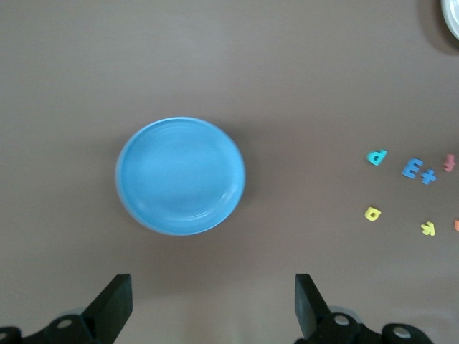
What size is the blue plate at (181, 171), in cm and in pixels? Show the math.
Actual span ≈ 20.0 cm
Opposite edges: (115, 175), (244, 175)
Span in pixels = 244 - 115 = 129 px
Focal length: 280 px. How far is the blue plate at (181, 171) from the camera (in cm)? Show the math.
Distance = focal length · actual span / span in pixels = 280 · 20.0 / 129 = 43.4 cm
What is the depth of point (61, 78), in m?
0.393
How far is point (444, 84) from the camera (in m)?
0.486
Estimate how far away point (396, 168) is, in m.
0.523
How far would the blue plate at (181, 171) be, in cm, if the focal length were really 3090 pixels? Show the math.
Distance = focal length · actual span / span in pixels = 3090 · 20.0 / 129 = 479.1 cm
